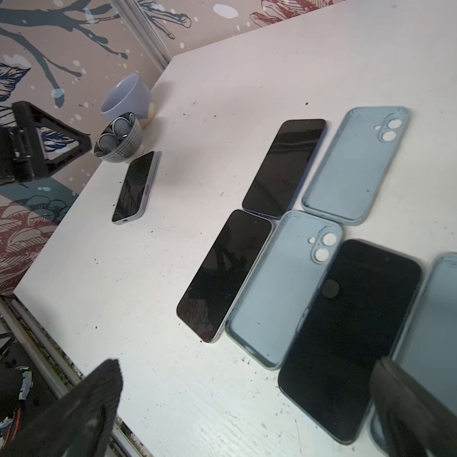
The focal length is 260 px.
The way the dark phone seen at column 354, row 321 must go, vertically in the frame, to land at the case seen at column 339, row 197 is up.
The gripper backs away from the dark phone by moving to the left.
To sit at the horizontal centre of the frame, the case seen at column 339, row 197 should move left.
